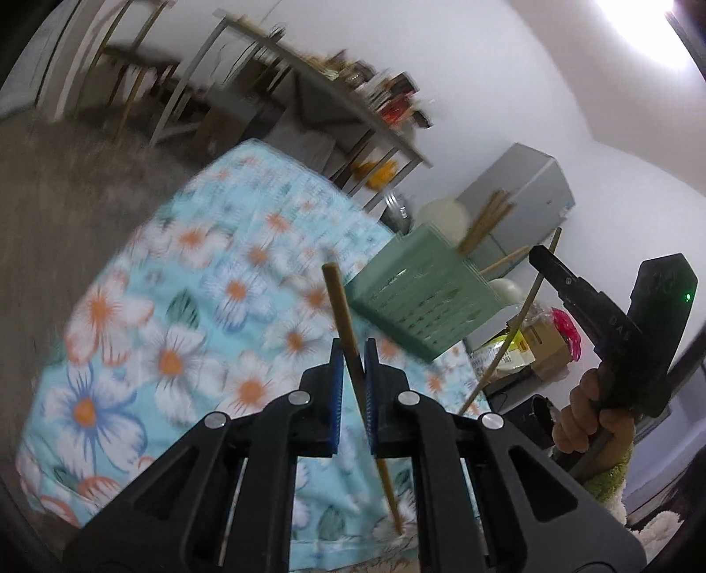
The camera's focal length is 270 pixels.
Input: Distance of pixel (415, 403) from the lens? Reply in plain English.
Output: 76 millimetres.
Input: closer to camera: pixel (212, 381) or pixel (559, 421)? Reply in plain English.
Output: The closer one is pixel (212, 381).
Input: Is pixel (267, 367) nearer to the point the photo was taken from than pixel (558, 132)? (Y/N)
Output: Y
Input: Find the distance between pixel (377, 473) and the camera. Reply in plain English.
Output: Looks like 179 millimetres.
